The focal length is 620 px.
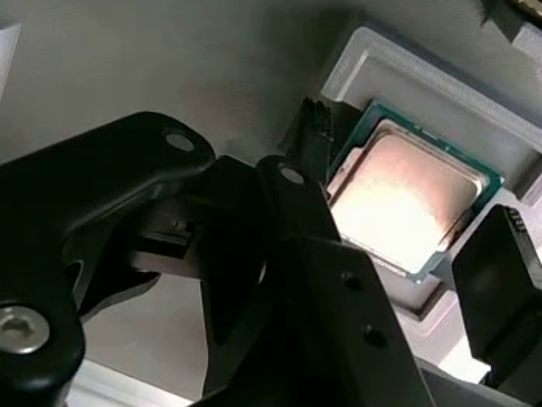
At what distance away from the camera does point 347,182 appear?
144mm

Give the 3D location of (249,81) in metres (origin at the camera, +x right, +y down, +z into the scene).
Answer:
(-0.005, -0.029, 0.149)

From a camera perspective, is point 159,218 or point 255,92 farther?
point 255,92

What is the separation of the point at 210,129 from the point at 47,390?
99 millimetres

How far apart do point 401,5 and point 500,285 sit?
65mm

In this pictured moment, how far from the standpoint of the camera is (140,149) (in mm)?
104

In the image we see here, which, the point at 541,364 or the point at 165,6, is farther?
the point at 165,6

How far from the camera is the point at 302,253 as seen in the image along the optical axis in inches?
3.54

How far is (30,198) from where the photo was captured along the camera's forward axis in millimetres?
88

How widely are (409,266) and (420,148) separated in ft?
0.11

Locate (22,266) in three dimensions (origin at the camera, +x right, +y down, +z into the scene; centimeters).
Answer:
(-2.9, 0.7, 7.6)

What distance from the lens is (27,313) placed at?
0.07 m

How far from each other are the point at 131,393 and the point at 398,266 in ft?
0.38

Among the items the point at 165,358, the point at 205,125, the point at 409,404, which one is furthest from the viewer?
the point at 165,358

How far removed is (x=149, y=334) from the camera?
19.5 cm

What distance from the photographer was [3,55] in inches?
6.05

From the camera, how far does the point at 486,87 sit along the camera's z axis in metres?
0.14

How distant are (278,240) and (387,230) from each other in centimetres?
6.0

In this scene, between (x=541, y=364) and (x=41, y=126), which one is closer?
(x=541, y=364)

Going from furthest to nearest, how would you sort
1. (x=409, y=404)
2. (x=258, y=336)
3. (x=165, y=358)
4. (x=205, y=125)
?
(x=165, y=358), (x=205, y=125), (x=258, y=336), (x=409, y=404)

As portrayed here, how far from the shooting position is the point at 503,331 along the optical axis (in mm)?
120

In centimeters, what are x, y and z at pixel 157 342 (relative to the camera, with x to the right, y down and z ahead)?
(-3.4, 4.3, 19.6)

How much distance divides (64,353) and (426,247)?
101 millimetres
